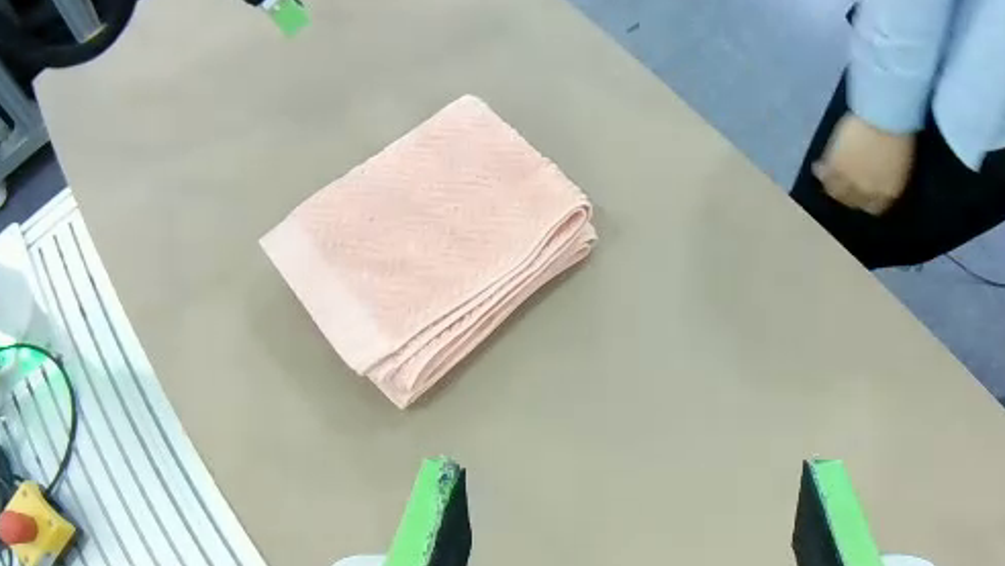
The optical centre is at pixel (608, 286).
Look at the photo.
xyz of the red button relative to the camera, in inches, axes x right, y up, z backward. -24.8, -10.3, -23.1
